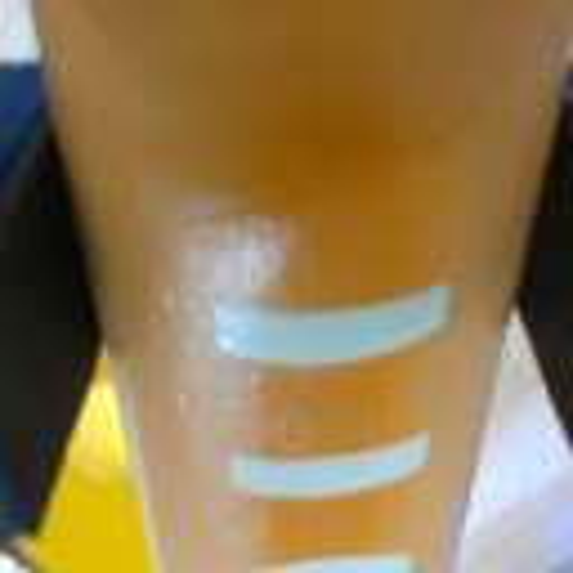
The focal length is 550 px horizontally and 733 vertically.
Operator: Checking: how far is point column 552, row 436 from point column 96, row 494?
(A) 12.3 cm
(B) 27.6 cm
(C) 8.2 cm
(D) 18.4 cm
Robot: B
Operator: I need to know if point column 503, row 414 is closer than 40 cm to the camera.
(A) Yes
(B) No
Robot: A
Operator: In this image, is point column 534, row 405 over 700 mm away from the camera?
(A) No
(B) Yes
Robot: A
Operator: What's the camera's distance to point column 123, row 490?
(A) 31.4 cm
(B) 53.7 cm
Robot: A
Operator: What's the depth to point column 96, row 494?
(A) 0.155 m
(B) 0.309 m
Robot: B
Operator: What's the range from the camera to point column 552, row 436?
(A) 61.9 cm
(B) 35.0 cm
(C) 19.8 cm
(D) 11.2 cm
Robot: B
